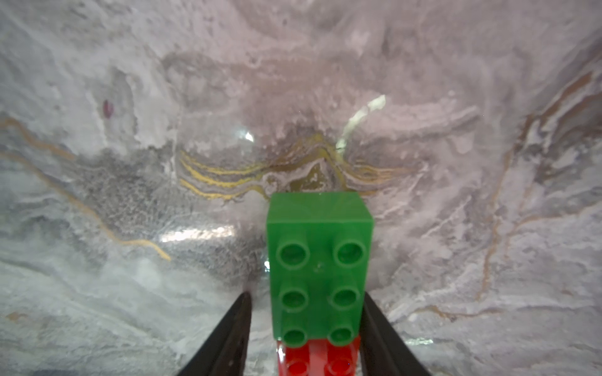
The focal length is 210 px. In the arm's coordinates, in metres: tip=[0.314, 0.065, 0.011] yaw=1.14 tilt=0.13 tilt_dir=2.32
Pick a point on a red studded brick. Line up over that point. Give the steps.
Red studded brick: at (317, 360)
Where the gripper would land: (302, 304)
Error right in the picture ≈ 0.005 m
Error up in the picture ≈ -0.009 m
Picture right, in the arm's axes = (cos(yaw), sin(yaw)) = (cos(1.14), sin(1.14)) = (0.418, 0.909)
Picture up, in the arm's axes = (-sin(yaw), cos(yaw)) = (-0.909, 0.418)
Move = error right × picture right + error up × picture up = 0.005 × (0.418, 0.909) + (-0.009) × (-0.909, 0.418) = (0.010, 0.001) m
Goal = tip + move = (0.314, 0.065) + (0.010, 0.001) = (0.324, 0.066) m
Length of the move = √(0.010² + 0.001²) = 0.010 m
Lined up already (within 0.02 m)? 0.010 < 0.02, so yes
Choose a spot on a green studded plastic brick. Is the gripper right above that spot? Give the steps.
Green studded plastic brick: at (319, 259)
Where the gripper would land: (302, 304)
Error right in the picture ≈ 0.004 m
Error up in the picture ≈ 0.037 m
Picture right, in the arm's axes = (cos(yaw), sin(yaw)) = (cos(1.14), sin(1.14)) = (0.418, 0.909)
Picture up, in the arm's axes = (-sin(yaw), cos(yaw)) = (-0.909, 0.418)
Move = error right × picture right + error up × picture up = 0.004 × (0.418, 0.909) + 0.037 × (-0.909, 0.418) = (-0.032, 0.019) m
Goal = tip + move = (0.314, 0.065) + (-0.032, 0.019) = (0.282, 0.084) m
Length of the move = √((-0.032)² + 0.019²) = 0.037 m
Lined up (within 0.02 m)? 0.037 ≥ 0.02, so no
